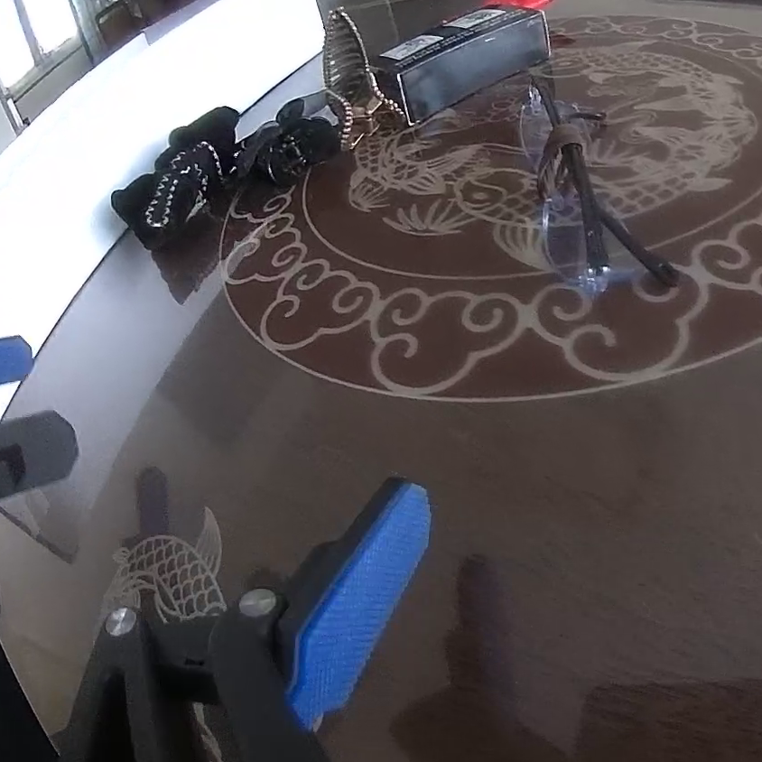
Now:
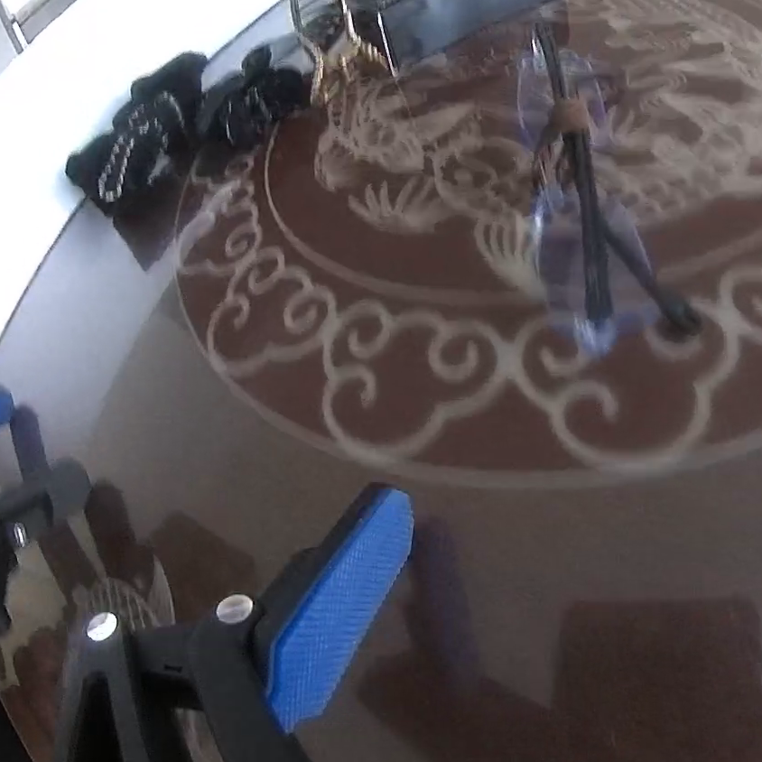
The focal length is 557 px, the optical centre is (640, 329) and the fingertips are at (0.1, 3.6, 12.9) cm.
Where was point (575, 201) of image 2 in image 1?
[574, 201]
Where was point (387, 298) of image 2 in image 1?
[423, 283]
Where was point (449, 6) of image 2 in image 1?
[455, 68]
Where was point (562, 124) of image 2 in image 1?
[560, 140]
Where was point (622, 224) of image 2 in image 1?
[612, 215]
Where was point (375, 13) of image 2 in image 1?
[393, 74]
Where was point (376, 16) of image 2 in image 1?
[395, 76]
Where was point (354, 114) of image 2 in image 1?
[379, 157]
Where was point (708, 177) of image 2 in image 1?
[677, 181]
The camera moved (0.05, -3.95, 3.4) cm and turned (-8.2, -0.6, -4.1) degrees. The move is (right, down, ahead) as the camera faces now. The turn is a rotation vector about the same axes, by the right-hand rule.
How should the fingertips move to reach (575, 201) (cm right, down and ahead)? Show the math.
Match in image 1: (574, 201)
Lens distortion: small
With the camera's turn undone = (574, 201) rotated by (8.2, 0.6, 4.1) degrees = (590, 109)
Shift in y = 109 - 201 = -92 px
Pixels from centre = 109 - 329 = -220 px
Depth = (focal length · move down - pixels from centre · move ahead) / shift = (557 · (-3.95) - (-220) · 3.4) / (-92) = (-2200.15 - (-748)) / (-92) = -1452.15 / (-92) = 15.8 cm
Right of the camera = (x - centre x) · depth / focal length = (575 - 640) · 15.8 / 557 = -1.8 cm
Down from the camera = (y - centre y) · depth / focal length = (201 - 329) · 15.8 / 557 = -3.6 cm
From the fingertips = (right, down, depth) - fingertips = (-1.8, -3.6, 15.8) - (0.1, 3.6, 12.9) = (-1.9, -7.2, 2.9) cm
Between the fingers? no
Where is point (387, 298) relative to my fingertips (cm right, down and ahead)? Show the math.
Match in image 1: (423, 283)
Lens distortion: large, but it has little effect on this depth
With the camera's turn undone = (423, 283) rotated by (8.2, 0.6, 4.1) degrees = (431, 186)
Shift in y = 186 - 298 = -112 px
Pixels from centre = 186 - 329 = -143 px
Depth = (focal length · move down - pixels from centre · move ahead) / shift = (557 · (-3.95) - (-143) · 3.4) / (-112) = (-2200.15 - (-486.2)) / (-112) = -1713.95 / (-112) = 15.3 cm
Right of the camera ≈ -7.5 cm
Down from the camera ≈ -0.9 cm
From the fingertips = (right, down, depth) - fingertips = (-7.5, -0.9, 15.3) - (0.1, 3.6, 12.9) = (-7.6, -4.5, 2.4) cm
Between the fingers? no
